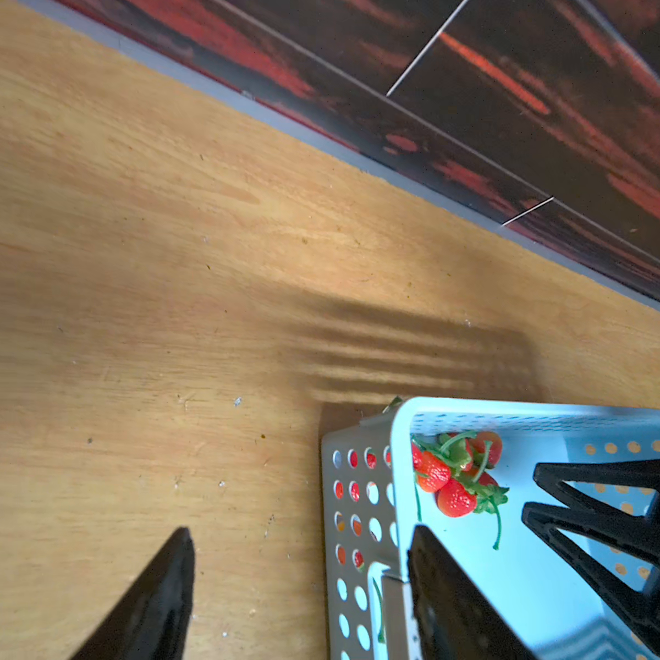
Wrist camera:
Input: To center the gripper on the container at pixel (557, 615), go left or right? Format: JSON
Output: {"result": "right"}
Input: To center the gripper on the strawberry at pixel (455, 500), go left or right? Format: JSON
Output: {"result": "right"}
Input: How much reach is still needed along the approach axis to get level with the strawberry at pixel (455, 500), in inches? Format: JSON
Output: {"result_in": 4.2}
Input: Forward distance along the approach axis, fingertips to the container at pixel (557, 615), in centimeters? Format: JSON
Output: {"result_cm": 10.2}
